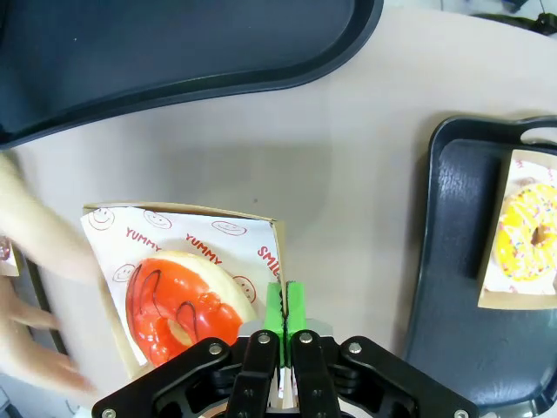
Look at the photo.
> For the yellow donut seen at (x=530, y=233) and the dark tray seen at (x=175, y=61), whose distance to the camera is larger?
dark tray
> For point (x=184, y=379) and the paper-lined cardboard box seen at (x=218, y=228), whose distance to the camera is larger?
paper-lined cardboard box seen at (x=218, y=228)
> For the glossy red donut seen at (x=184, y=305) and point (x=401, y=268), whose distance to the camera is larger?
point (x=401, y=268)
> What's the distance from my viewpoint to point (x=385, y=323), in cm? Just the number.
29.8
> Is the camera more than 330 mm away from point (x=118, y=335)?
No
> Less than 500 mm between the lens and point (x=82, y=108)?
Yes
